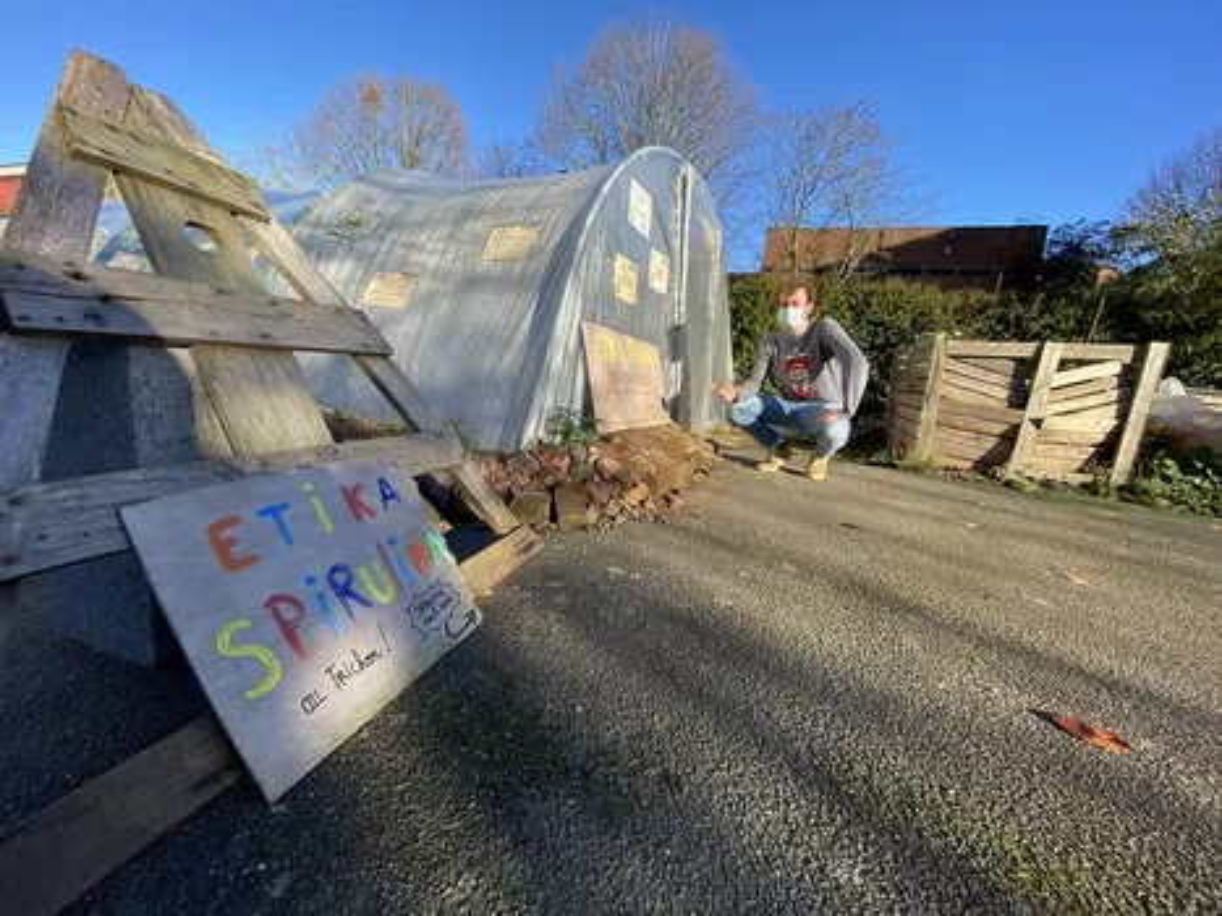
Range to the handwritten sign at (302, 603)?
approximately 4 ft
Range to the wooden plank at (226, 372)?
approximately 4 ft
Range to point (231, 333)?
approximately 4 ft
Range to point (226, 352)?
approximately 4 ft
